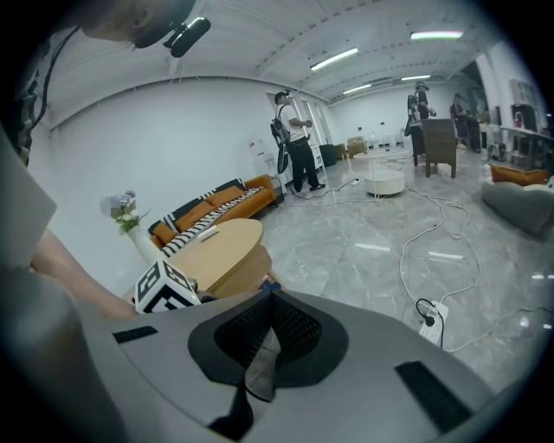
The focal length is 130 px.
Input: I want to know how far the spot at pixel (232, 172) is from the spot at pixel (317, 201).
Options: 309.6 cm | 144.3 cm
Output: 144.3 cm
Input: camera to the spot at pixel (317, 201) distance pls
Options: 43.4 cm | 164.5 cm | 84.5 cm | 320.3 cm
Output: 164.5 cm
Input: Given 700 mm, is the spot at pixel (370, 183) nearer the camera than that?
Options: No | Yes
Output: No
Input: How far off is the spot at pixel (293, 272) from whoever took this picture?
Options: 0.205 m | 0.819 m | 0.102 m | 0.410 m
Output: 0.819 m
